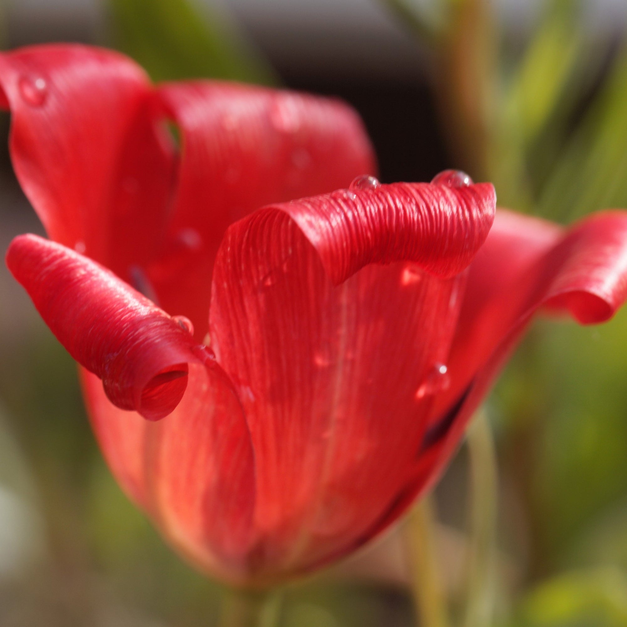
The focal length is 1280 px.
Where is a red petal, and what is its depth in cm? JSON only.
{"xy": [338, 350], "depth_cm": 15.0}
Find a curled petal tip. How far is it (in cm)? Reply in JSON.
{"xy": [106, 326], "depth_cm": 13.5}
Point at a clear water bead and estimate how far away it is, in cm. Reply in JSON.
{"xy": [452, 178], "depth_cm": 14.5}
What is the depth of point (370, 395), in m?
0.155
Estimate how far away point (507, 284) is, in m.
0.181
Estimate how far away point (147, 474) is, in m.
0.169
